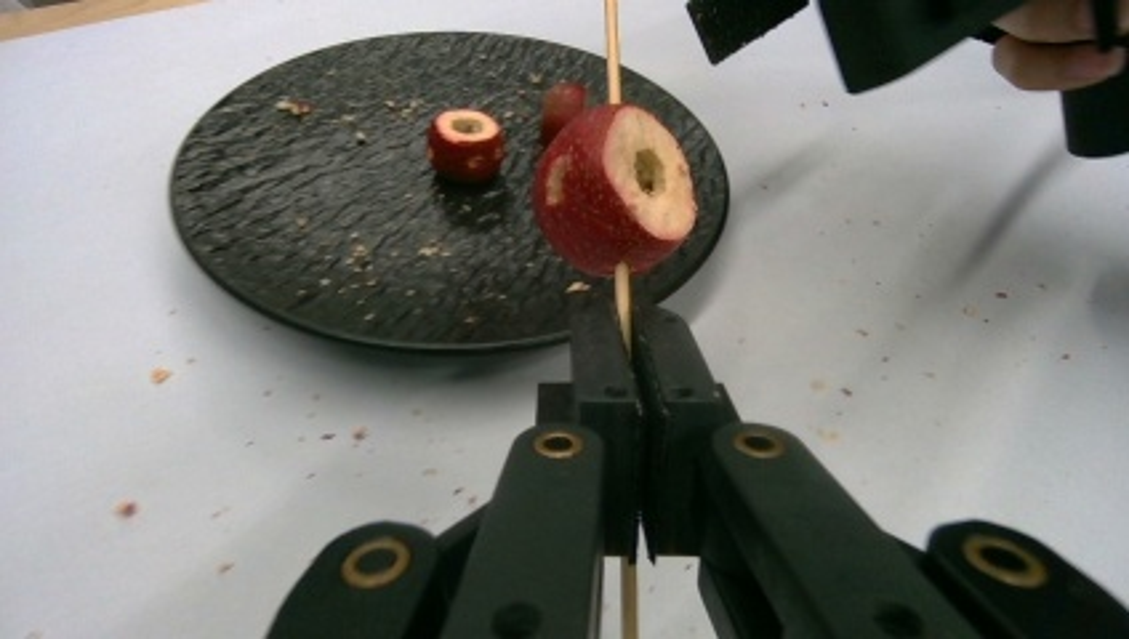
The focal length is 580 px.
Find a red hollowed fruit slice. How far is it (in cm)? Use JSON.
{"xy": [613, 185], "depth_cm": 8.3}
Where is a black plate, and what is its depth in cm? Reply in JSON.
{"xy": [392, 259], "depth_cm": 19.8}
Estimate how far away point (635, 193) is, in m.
0.09
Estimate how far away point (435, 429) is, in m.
0.17
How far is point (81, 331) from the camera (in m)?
0.18
